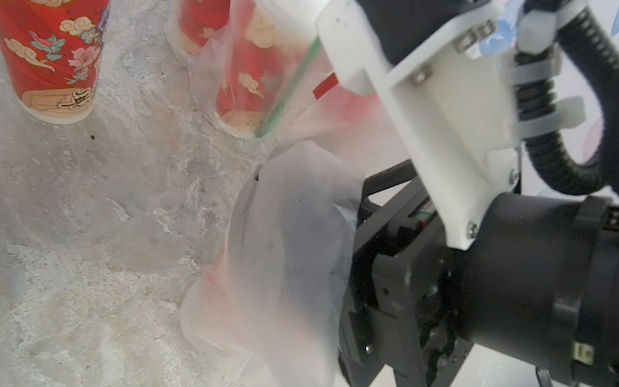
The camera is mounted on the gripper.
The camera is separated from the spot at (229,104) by 40.3 cm.
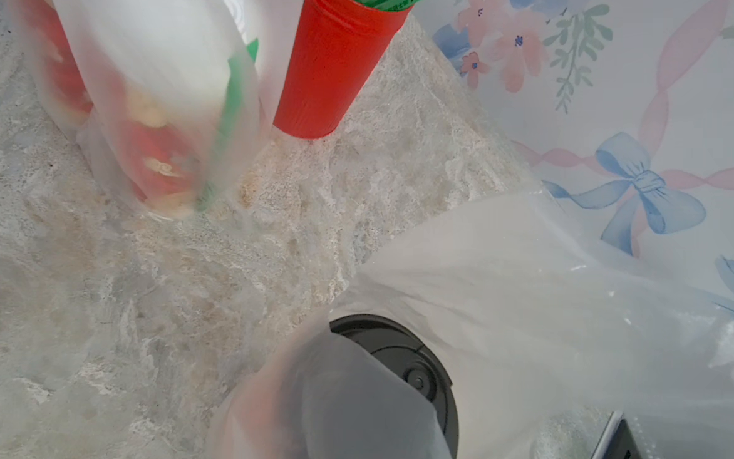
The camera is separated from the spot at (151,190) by 29.4 cm.
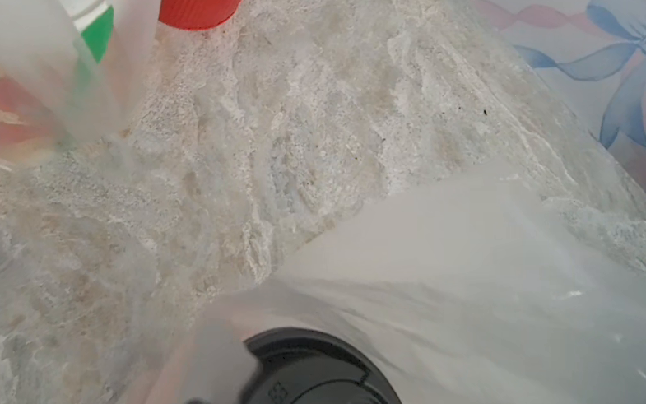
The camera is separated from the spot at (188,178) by 38.1 cm.
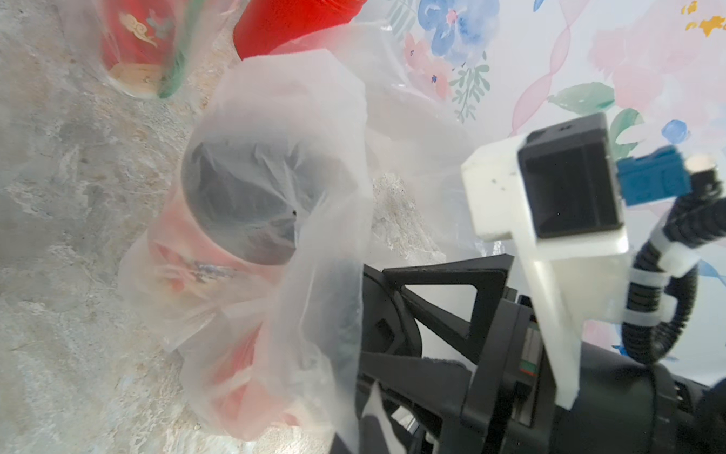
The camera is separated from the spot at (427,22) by 66.2 cm.
